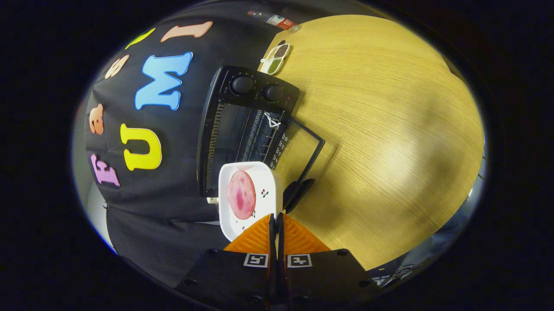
### Report the depth value at the spot at column 348, row 62. Answer in m. Format: JSON
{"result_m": 0.185}

### The light wooden tabletop at column 381, row 129: less than 0.1 meters from camera? Format: JSON
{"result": false}

### So how far is the spot at column 348, row 62 from the light wooden tabletop at column 381, row 129? Answer in m. Format: JSON
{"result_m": 0.170}

### What's the z-distance of the spot at column 367, row 153 from the camera? Answer in m. Format: JSON
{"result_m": 0.183}

### How much extra depth does the spot at column 179, row 189 have over the spot at column 300, row 189? Answer in m. Format: JSON
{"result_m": 0.503}

